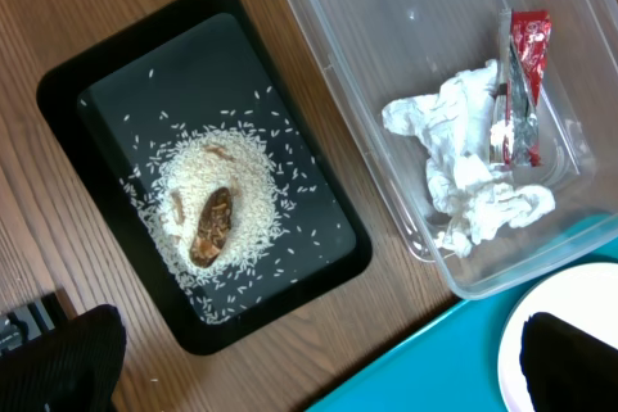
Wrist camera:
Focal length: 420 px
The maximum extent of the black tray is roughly 282 mm.
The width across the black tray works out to 190 mm.
